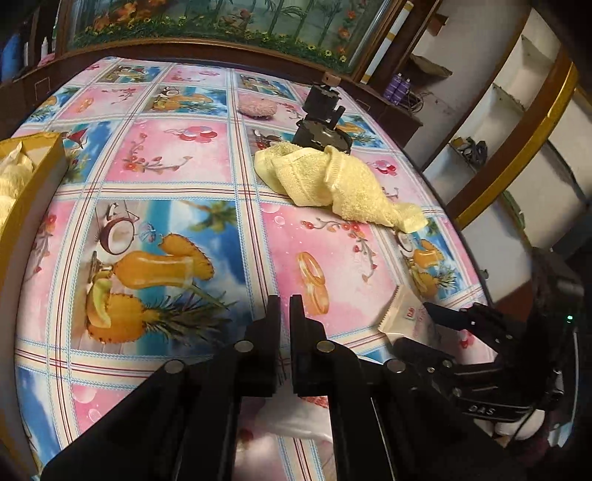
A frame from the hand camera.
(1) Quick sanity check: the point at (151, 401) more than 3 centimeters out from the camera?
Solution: yes
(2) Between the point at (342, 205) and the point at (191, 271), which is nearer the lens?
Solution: the point at (191, 271)
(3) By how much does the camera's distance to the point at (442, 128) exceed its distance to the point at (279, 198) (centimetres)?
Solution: 95.4 centimeters
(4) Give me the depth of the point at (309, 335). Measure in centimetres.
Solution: 9.4 centimeters
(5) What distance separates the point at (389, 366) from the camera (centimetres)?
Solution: 6.7 centimeters
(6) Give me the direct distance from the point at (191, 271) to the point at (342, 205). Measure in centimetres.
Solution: 14.2 centimeters
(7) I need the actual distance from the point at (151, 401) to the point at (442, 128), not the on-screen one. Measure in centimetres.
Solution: 182.4 centimeters
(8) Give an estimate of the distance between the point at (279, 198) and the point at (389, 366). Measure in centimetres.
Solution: 18.1 centimeters
